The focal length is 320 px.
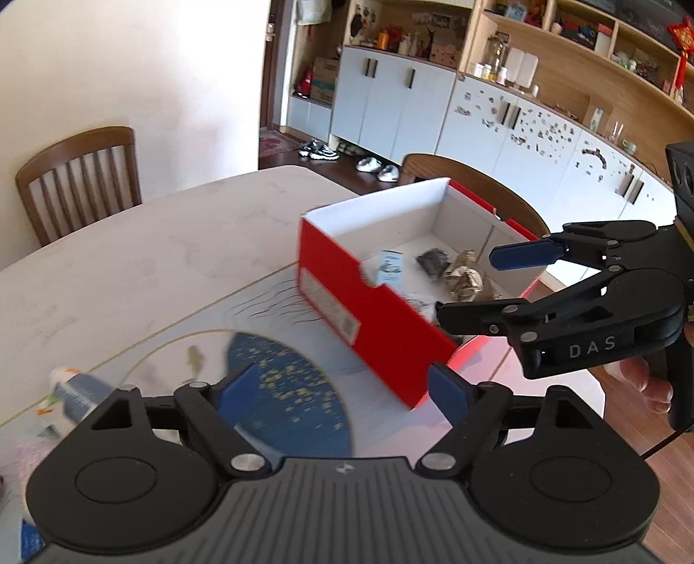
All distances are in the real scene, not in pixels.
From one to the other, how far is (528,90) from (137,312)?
2201mm

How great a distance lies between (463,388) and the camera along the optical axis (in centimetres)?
10.2

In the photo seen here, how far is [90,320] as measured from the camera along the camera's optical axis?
307mm

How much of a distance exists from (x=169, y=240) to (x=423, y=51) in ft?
7.671

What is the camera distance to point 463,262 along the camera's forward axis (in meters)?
0.423

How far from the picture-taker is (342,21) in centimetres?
201.0

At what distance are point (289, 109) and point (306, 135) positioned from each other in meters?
0.338

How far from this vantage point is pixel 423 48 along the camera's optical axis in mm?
1836

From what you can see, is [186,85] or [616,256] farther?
[186,85]

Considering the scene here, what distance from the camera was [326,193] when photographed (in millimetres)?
589

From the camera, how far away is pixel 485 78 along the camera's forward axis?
156.2 cm

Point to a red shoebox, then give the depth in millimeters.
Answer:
(369, 304), 299 millimeters

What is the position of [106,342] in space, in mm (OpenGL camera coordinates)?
(-272, -59, -293)

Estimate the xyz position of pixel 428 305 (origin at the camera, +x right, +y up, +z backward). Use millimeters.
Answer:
(105, -19, -397)

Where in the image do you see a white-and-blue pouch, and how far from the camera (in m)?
(74,391), 0.195 m

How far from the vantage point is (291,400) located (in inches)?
11.66

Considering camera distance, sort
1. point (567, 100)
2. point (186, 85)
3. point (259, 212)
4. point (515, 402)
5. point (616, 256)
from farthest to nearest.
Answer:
point (567, 100), point (186, 85), point (259, 212), point (616, 256), point (515, 402)

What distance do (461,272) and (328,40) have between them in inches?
109.07

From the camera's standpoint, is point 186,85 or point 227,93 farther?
point 227,93

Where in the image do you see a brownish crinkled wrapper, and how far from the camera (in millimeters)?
(466, 278), 406 millimeters
